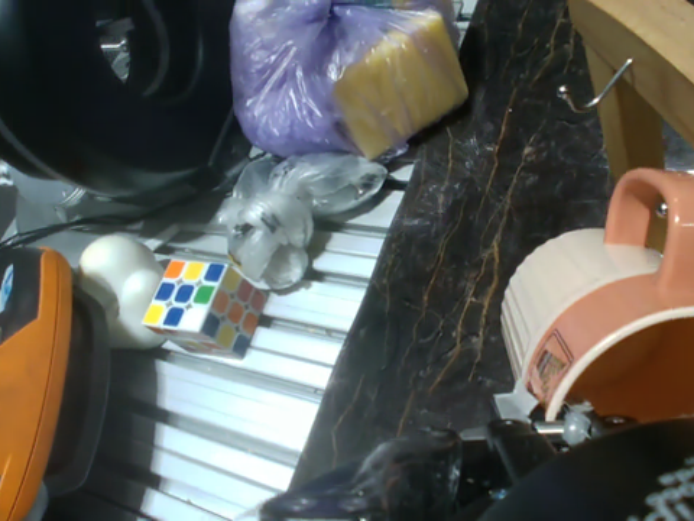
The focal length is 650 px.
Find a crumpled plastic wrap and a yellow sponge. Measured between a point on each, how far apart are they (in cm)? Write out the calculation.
Crumpled plastic wrap: pixel (281, 217), depth ≈ 48.6 cm
Yellow sponge: pixel (404, 90), depth ≈ 49.4 cm
Offset in the image plane ≈ 13.3 cm
Depth offset = 49.4 − 48.6 = 0.8 cm
Distance = √(offset in the image plane² + depth offset²) = √(13.3² + 0.8²) = 13.3 cm
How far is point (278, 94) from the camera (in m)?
0.501
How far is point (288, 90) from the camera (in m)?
0.496
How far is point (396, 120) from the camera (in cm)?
50.7
